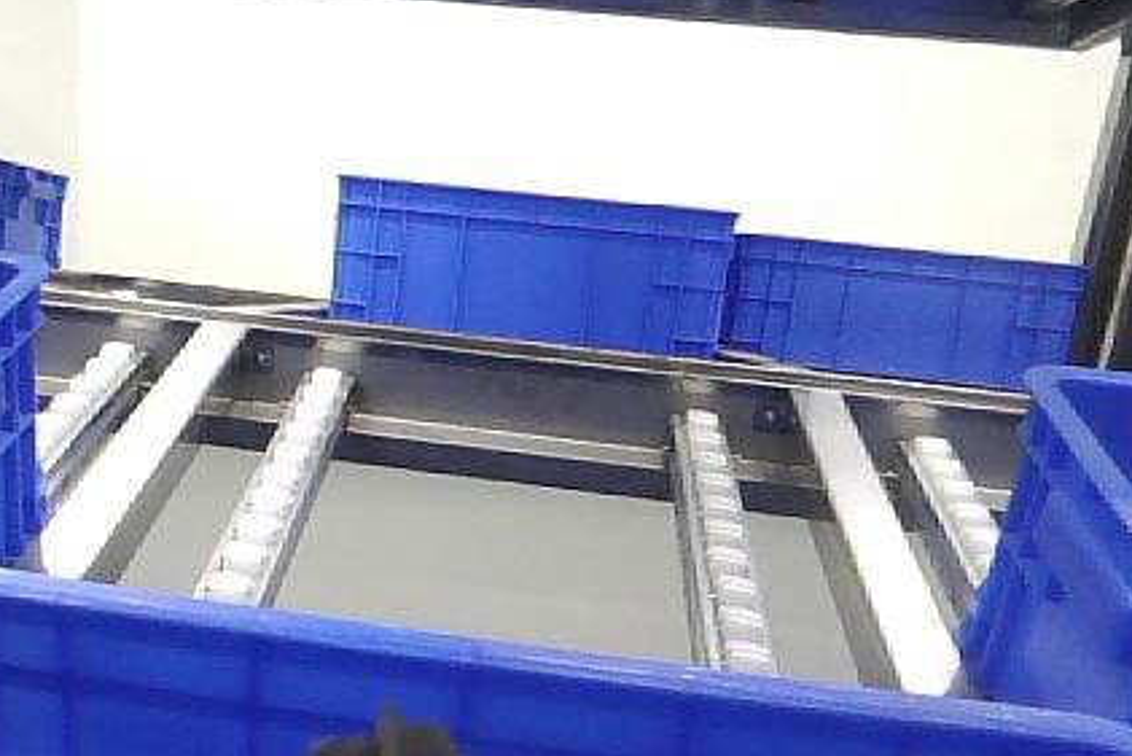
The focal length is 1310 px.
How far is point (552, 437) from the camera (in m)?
1.005
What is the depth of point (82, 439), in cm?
89.4
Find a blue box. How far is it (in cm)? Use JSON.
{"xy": [598, 273], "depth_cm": 126.3}
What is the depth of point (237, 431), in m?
0.995
